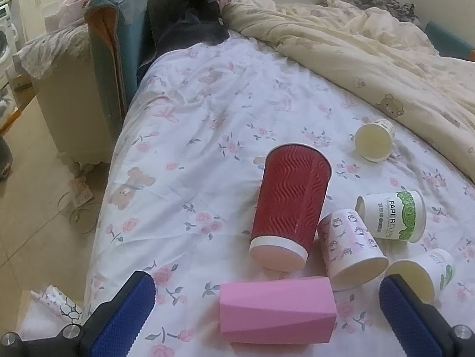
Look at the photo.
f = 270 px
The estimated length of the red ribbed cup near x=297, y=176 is 14.3 cm.
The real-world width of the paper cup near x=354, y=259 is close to 5.6 cm.
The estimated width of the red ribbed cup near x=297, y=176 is 6.7 cm.
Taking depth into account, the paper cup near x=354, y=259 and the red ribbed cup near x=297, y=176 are 10.6 cm apart.
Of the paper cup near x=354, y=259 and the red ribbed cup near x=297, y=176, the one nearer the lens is the paper cup.
